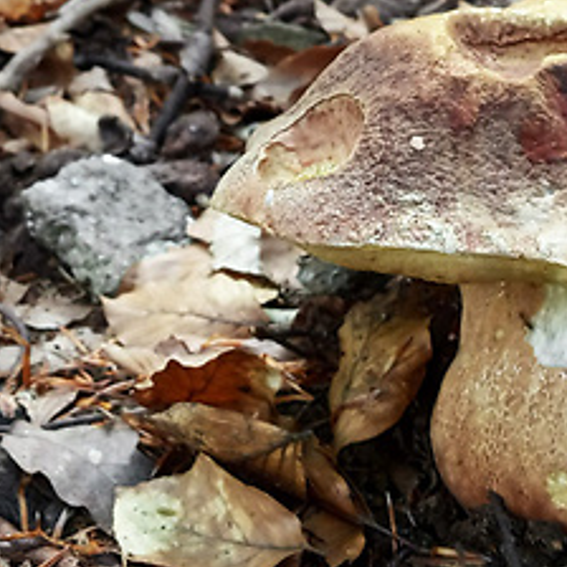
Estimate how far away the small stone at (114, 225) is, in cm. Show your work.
Edge pixels: (51, 255), (156, 178)
True size ≈ 4.4 cm
Size in pixels = sqrt((156 - 51)^2 + (255 - 178)^2) = 130 px
Focal length ≈ 1240 px
Distance = focal length * true size / size in pixels = 1240 * 4.4 / 130 = 42.0 cm
